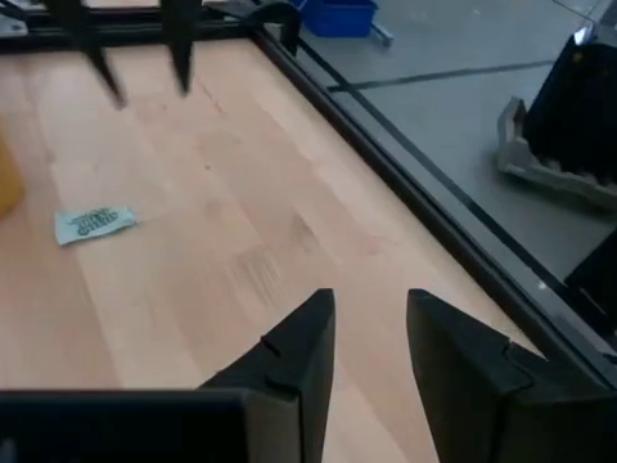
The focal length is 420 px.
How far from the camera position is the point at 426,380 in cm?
8.9

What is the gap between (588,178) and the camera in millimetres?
1953

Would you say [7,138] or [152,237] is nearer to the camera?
[152,237]

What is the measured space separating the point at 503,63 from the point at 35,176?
3.259 m

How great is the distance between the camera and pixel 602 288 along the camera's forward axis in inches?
57.77

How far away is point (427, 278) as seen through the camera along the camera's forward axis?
0.374 meters

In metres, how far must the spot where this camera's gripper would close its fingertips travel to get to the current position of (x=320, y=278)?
0.247

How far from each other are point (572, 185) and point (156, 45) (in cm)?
199.8

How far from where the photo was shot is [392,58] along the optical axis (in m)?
2.665

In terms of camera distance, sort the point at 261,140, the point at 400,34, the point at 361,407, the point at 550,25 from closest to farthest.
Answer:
the point at 361,407 → the point at 261,140 → the point at 400,34 → the point at 550,25

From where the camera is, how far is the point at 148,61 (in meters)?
0.539

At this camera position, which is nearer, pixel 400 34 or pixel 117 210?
pixel 117 210

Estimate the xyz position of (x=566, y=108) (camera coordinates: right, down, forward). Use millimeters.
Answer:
(1184, -564, 1856)

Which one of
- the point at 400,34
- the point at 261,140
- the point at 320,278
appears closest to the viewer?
the point at 320,278

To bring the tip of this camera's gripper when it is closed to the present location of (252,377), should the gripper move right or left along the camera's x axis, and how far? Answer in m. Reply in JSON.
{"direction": "left", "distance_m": 0.024}

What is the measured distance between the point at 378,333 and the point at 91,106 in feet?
1.256

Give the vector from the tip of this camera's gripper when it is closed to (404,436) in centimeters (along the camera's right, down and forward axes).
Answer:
(4.9, 11.9, 16.9)

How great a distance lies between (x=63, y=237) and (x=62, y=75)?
25.1cm

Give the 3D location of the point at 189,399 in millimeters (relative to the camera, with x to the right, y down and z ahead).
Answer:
(-10, 14, 36)

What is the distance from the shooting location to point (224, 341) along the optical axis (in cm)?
30.4

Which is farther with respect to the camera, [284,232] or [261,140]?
[261,140]

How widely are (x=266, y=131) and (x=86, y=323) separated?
277 millimetres

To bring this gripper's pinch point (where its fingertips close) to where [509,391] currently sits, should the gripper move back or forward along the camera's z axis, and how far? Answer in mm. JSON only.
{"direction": "back", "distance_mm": 51}

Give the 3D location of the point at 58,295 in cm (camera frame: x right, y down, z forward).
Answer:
(-17.9, 4.6, 30.7)

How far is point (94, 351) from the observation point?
284mm

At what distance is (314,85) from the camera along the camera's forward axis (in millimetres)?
540

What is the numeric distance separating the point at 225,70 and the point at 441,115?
198.9 cm
